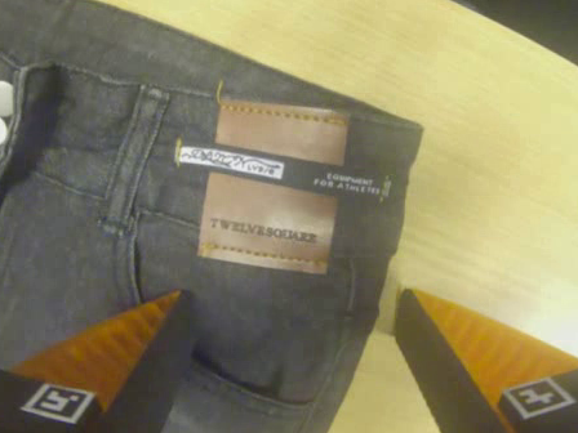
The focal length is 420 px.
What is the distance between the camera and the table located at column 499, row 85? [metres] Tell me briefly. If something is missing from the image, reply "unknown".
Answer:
Looks like 0.135m.
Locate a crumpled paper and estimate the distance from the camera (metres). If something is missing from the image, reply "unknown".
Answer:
unknown
